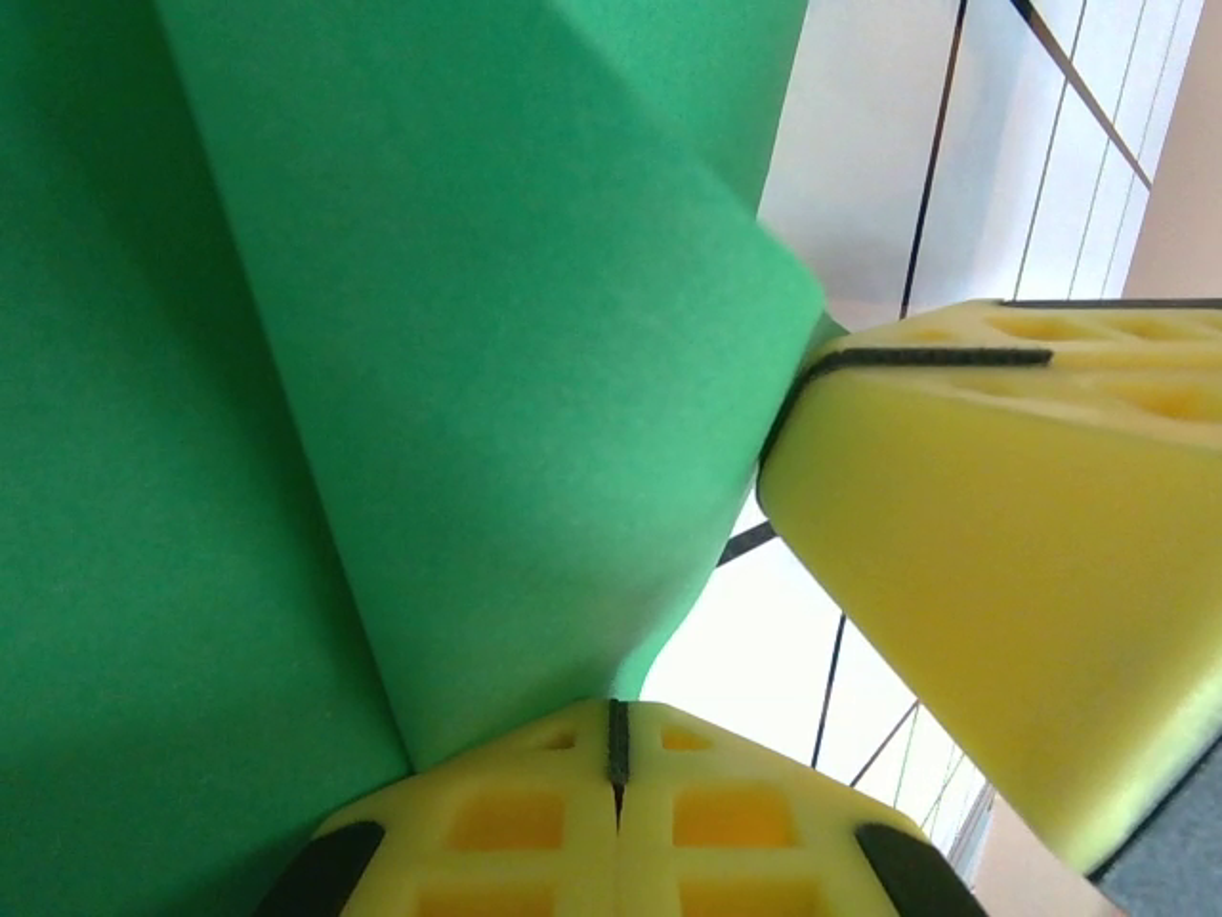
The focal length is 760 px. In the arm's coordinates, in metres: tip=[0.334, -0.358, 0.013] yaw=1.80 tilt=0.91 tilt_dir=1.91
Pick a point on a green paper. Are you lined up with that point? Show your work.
Green paper: pixel (537, 323)
Where the gripper would land if it went straight down: (591, 723)
Gap right in the image: about -0.018 m
Gap up in the image: about 0.055 m
Image right, in the arm's axes = (cos(yaw), sin(yaw)) = (cos(1.80), sin(1.80)) = (-0.227, 0.974)
Image up, in the arm's axes = (-sin(yaw), cos(yaw)) = (-0.974, -0.227)
Move = gap right * image right + gap up * image up = -0.018 * (-0.227, 0.974) + 0.055 * (-0.974, -0.227) = (-0.049, -0.030) m
Goal = tip + move = (0.334, -0.358) + (-0.049, -0.030) = (0.285, -0.388) m
Length of the move = sqrt((-0.049)^2 + (-0.030)^2) = 0.057 m
Lined up (within 0.02 m)? 0.057 >= 0.02, so no
